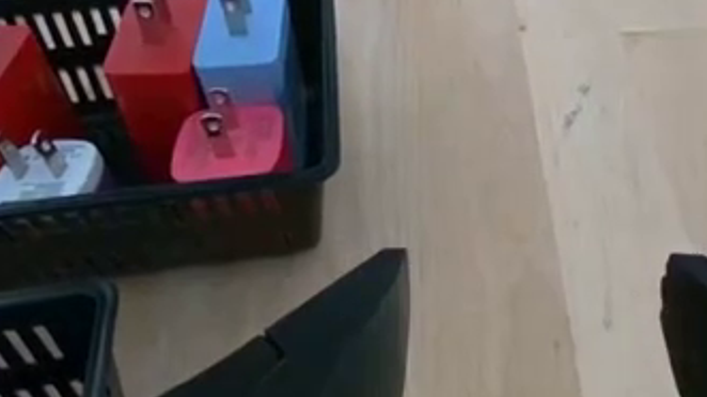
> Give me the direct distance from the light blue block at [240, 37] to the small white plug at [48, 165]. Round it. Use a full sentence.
Measured in 3D, the distance from the light blue block at [240, 37] to the small white plug at [48, 165] is 0.07 meters.
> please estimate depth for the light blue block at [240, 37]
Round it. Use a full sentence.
The z-distance from the camera to the light blue block at [240, 37] is 0.23 meters.
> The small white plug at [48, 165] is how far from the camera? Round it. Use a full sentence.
In this image, the depth of the small white plug at [48, 165] is roughly 0.23 meters.
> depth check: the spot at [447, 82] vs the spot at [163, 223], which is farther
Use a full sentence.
Out of the spot at [447, 82] and the spot at [163, 223], the one further from the camera is the spot at [447, 82].
